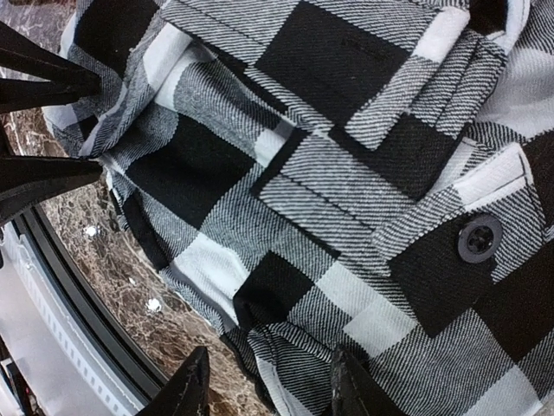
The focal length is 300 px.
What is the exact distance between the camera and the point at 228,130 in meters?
0.099

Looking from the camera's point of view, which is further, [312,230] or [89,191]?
[89,191]

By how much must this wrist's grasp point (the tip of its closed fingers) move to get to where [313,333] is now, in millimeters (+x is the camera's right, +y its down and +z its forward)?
(15, -10, 1)

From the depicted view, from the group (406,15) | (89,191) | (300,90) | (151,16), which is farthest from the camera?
(89,191)

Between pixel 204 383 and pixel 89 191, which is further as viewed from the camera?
pixel 89 191

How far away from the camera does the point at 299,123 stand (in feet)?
0.264

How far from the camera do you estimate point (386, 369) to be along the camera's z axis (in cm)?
7.8

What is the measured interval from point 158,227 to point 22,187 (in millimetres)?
62

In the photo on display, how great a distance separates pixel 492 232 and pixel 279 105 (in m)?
0.073

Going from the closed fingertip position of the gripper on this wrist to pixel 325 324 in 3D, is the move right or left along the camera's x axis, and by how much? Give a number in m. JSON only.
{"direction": "right", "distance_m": 0.018}

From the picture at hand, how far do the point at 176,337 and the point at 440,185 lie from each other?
0.469 feet

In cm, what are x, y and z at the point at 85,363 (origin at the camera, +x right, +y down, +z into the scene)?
(-16.2, 13.6, 20.2)

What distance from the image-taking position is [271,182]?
0.246 feet

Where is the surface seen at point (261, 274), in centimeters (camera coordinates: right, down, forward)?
(-0.3, 2.3, 10.4)

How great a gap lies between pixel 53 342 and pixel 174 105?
0.293 metres

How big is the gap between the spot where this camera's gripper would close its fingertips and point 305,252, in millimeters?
39

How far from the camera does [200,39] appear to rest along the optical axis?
8.6cm

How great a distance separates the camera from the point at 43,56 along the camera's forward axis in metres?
0.085

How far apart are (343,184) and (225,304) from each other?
7.6cm

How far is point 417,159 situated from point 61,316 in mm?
283

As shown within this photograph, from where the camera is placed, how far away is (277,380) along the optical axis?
9.2 centimetres

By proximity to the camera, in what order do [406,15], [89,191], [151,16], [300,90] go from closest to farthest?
[406,15] → [300,90] → [151,16] → [89,191]

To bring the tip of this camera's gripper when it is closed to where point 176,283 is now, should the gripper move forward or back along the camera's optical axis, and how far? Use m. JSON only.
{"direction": "forward", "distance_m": 0.024}

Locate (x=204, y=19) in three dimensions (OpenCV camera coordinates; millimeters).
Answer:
(-21, -61, 80)

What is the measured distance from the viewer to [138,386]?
0.174 meters

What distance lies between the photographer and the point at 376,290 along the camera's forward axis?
75 mm

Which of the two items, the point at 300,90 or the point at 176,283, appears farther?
the point at 176,283
